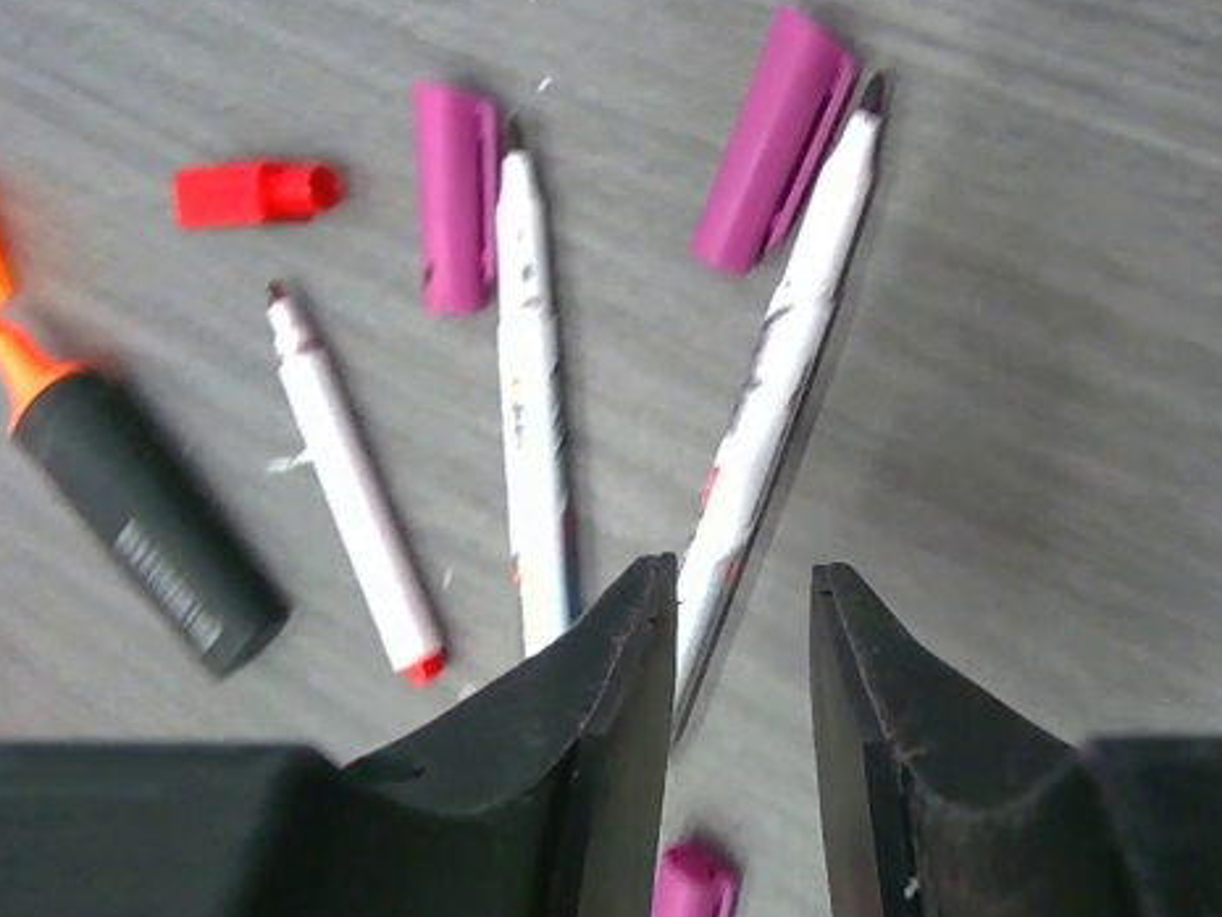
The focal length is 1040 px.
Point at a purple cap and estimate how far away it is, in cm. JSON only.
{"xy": [771, 140], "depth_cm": 16.3}
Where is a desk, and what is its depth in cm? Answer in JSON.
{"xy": [1191, 342], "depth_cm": 15.4}
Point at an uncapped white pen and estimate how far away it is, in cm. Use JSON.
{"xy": [787, 316], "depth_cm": 16.8}
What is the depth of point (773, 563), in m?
0.186
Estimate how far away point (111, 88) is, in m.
0.223
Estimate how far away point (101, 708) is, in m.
0.261
